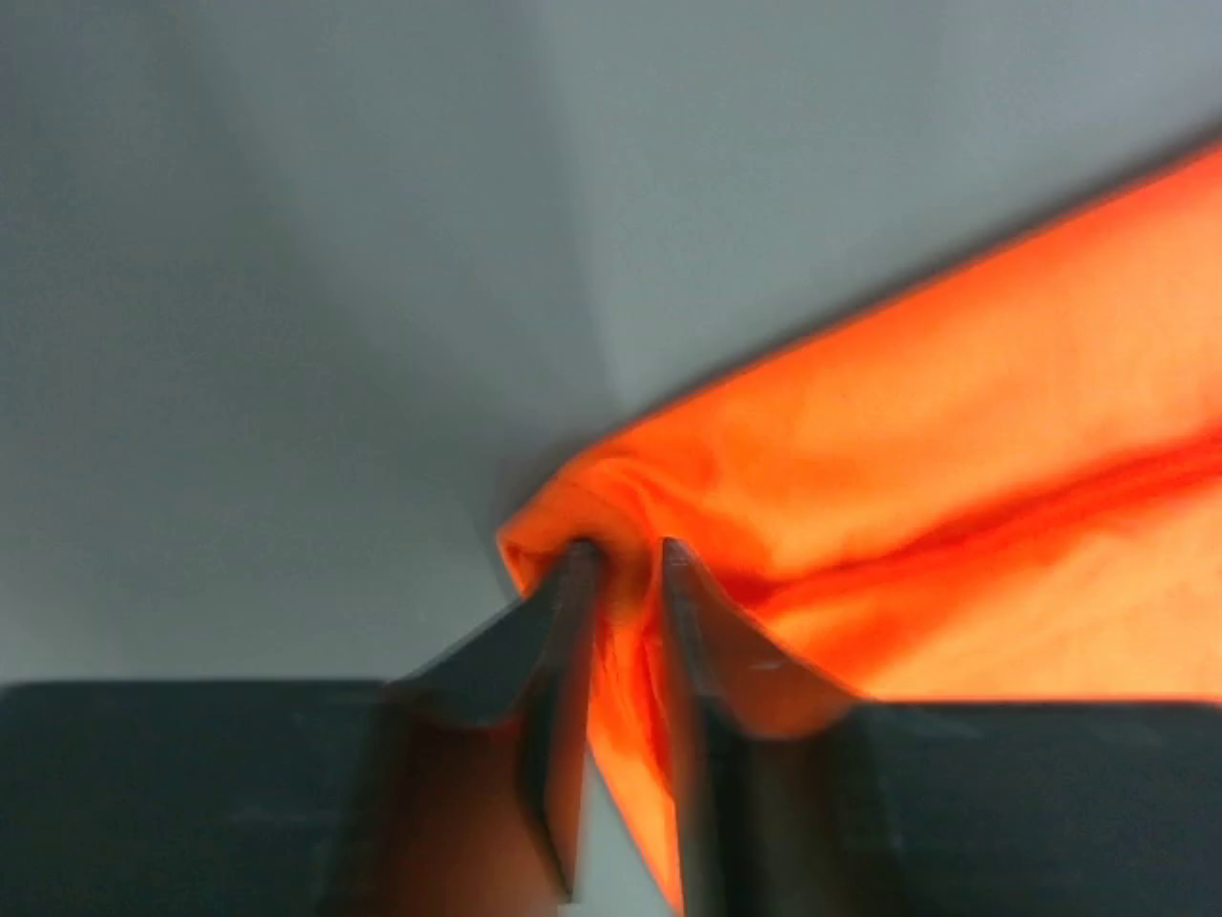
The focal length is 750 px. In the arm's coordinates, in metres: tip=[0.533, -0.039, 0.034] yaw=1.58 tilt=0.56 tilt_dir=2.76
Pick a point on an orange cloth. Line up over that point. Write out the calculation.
Orange cloth: pixel (957, 495)
Where the gripper would land: (623, 550)
Error right in the picture: about 0.075 m
Error up in the picture: about 0.005 m
Picture right, in the arm's axes = (cos(yaw), sin(yaw)) = (cos(1.58), sin(1.58)) = (-0.009, 1.000)
Picture up, in the arm's axes = (-sin(yaw), cos(yaw)) = (-1.000, -0.009)
Move = error right * picture right + error up * picture up = 0.075 * (-0.009, 1.000) + 0.005 * (-1.000, -0.009) = (-0.006, 0.075) m
Target = tip + move = (0.533, -0.039) + (-0.006, 0.075) = (0.527, 0.036) m
Distance to move = sqrt((-0.006)^2 + 0.075^2) = 0.075 m
Lined up already (within 0.02 m)? 0.075 >= 0.02, so no
